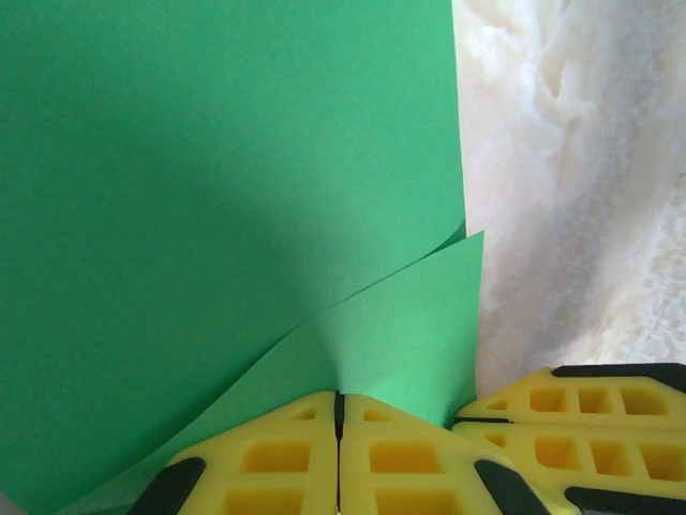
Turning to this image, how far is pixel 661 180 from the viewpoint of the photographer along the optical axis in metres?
0.197

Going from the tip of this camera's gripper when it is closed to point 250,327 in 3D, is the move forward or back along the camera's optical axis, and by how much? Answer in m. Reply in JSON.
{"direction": "back", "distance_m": 0.019}

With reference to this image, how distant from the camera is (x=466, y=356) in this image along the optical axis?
0.125 m

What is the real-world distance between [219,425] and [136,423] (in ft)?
0.046

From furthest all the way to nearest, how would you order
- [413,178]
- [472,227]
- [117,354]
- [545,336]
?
[545,336], [472,227], [413,178], [117,354]

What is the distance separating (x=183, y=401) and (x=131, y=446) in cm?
1.0

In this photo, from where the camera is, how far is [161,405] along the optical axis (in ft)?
0.224

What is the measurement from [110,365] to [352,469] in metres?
0.039

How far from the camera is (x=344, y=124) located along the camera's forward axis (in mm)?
74

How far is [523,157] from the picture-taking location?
115mm

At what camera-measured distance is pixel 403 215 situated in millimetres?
91

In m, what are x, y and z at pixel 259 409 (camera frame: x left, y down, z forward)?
(0.015, 0.028, 0.080)

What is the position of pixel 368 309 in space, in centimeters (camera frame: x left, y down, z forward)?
(-0.7, 1.1, 9.2)

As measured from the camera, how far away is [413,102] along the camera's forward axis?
83 mm

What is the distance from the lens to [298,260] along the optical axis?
0.253ft

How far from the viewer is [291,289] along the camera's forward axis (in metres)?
0.078

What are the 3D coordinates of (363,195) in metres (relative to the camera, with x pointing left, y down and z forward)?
(-0.005, -0.013, 0.082)

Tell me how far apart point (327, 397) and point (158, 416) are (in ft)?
0.109

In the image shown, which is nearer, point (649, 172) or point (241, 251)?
point (241, 251)

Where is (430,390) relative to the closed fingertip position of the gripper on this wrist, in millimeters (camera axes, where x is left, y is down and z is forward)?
(-26, 2, 24)

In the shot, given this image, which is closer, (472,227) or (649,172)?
(472,227)

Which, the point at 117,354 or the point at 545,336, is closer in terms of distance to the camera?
the point at 117,354

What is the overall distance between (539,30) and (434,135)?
0.044m

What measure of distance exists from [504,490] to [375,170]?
0.057 meters

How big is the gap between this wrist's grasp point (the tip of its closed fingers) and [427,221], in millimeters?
48

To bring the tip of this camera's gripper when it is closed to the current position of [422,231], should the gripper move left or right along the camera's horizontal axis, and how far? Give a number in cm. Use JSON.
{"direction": "right", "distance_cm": 1.9}

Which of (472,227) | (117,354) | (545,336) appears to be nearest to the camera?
(117,354)
